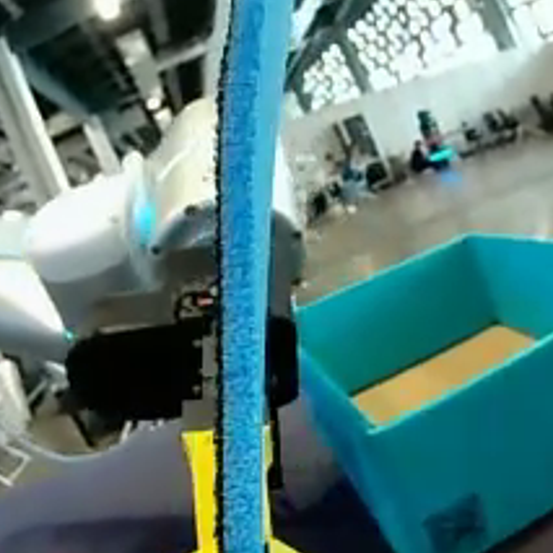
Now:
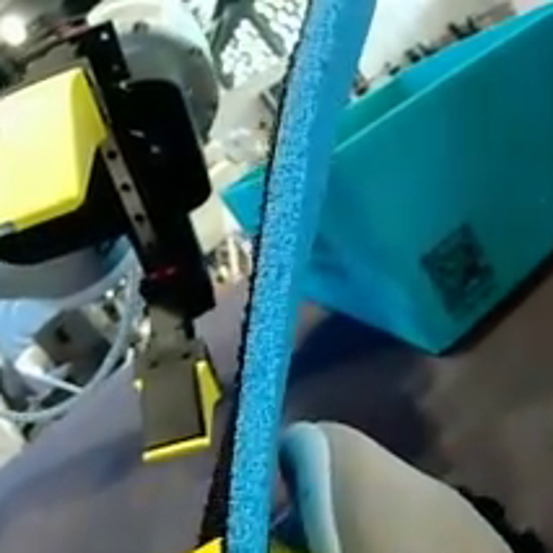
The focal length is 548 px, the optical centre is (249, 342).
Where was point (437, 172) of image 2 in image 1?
[463, 452]
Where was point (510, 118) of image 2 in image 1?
[546, 403]
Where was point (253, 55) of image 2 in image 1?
[335, 81]
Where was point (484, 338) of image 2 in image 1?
out of view
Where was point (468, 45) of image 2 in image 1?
[542, 244]
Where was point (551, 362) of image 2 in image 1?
out of view
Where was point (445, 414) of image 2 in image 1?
out of view
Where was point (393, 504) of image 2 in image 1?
out of view
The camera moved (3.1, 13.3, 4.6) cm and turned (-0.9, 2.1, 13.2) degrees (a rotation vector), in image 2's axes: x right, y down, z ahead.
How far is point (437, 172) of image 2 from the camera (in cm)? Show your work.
In image 1: (463, 452)
Lens distortion: too large to triangulate
Depth ≈ 29.5 cm
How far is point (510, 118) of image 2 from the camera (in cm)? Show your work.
In image 1: (546, 403)
Lens distortion: too large to triangulate
Depth ≈ 29.8 cm
